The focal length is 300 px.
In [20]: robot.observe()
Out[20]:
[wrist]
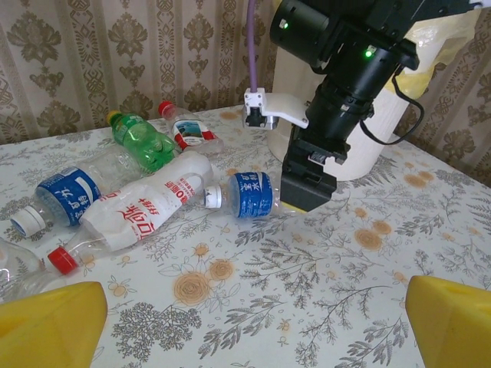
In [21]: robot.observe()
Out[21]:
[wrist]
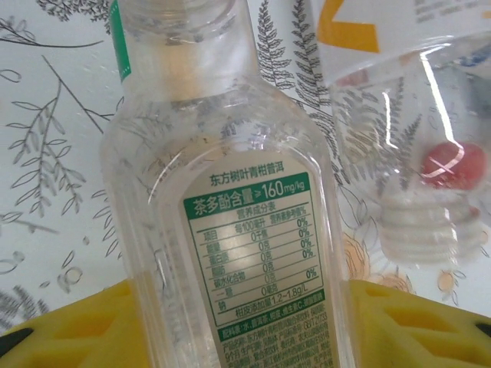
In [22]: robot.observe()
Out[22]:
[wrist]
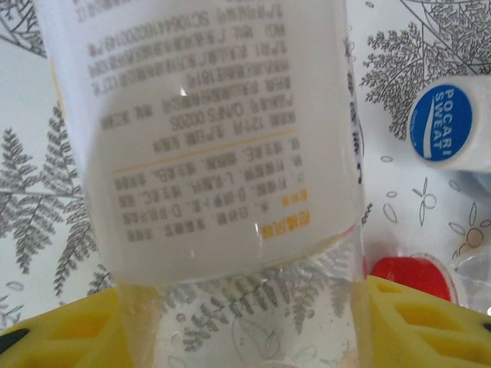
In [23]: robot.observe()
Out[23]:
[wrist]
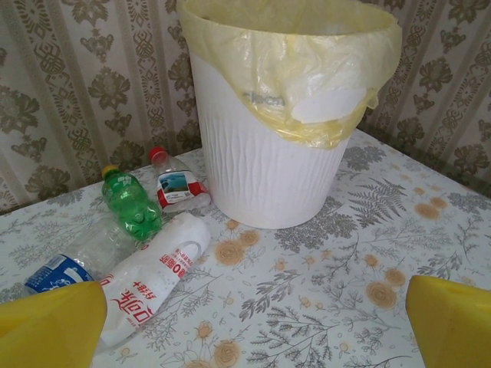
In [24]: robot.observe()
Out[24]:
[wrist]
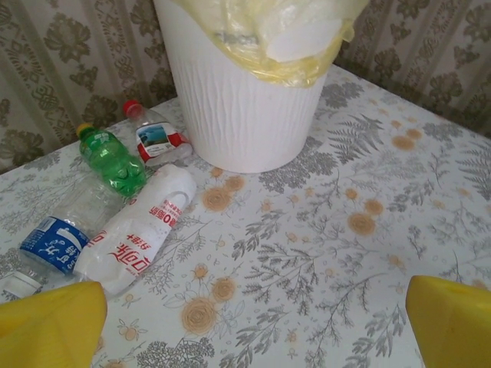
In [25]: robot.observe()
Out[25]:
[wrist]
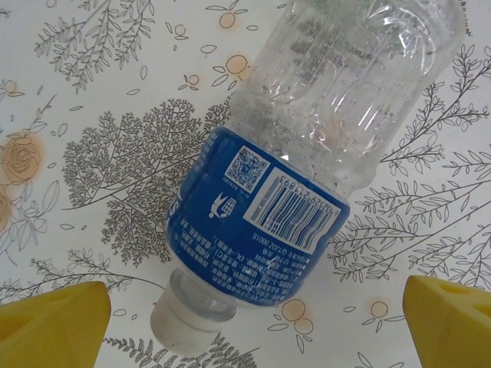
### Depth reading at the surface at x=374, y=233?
5.9 inches

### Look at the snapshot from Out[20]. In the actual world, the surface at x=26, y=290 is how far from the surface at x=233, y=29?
23.4 inches

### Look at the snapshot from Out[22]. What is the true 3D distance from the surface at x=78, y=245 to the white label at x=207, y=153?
3.0 inches

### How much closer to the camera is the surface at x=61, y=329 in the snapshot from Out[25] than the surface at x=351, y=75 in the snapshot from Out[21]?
1.6 inches

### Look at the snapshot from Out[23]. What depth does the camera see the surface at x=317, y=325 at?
14.6 inches

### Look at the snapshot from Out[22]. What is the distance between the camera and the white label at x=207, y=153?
2.2 inches

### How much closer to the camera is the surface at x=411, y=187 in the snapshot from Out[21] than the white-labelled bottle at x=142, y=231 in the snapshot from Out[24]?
10.0 inches

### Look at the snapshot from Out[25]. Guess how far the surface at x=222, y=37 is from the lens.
6.3 inches

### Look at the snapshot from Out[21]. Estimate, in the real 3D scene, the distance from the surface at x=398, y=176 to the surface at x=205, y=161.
3.4 inches

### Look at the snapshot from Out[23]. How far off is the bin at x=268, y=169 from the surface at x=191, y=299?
7.8 inches

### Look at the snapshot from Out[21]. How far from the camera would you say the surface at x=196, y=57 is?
4.9 inches

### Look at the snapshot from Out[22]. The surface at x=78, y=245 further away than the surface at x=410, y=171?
no

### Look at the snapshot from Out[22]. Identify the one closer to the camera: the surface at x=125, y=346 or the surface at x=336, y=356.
the surface at x=125, y=346

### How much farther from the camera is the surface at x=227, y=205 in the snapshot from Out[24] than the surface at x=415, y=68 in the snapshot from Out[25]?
12.2 inches

